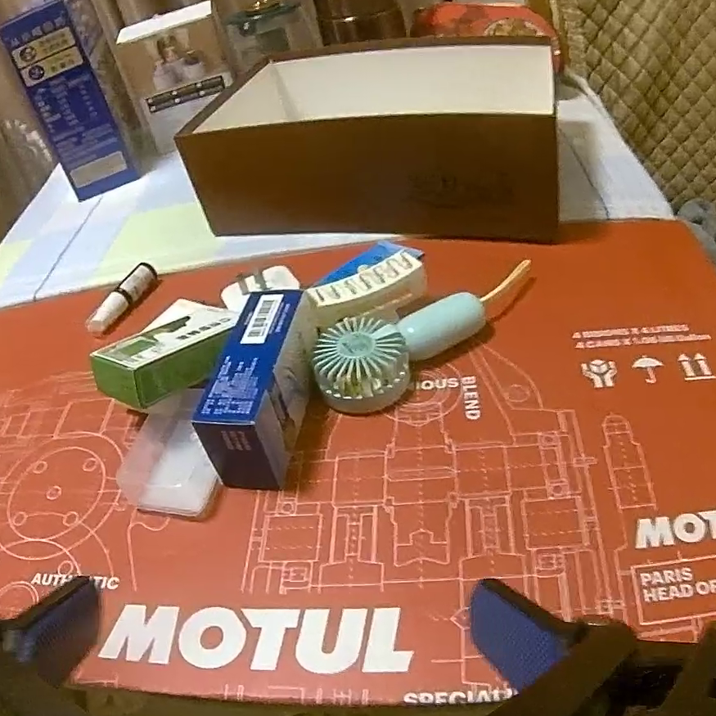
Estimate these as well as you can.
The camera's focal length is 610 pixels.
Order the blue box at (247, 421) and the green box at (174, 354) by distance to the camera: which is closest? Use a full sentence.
From the camera's viewpoint, the closer of the blue box at (247, 421) and the green box at (174, 354) is the blue box.

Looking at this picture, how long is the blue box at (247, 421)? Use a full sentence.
Tip to tip, the blue box at (247, 421) measures about 0.131 metres.

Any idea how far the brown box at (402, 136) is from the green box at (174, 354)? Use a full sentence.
The green box at (174, 354) lies at a distance from the brown box at (402, 136) of about 0.249 metres.

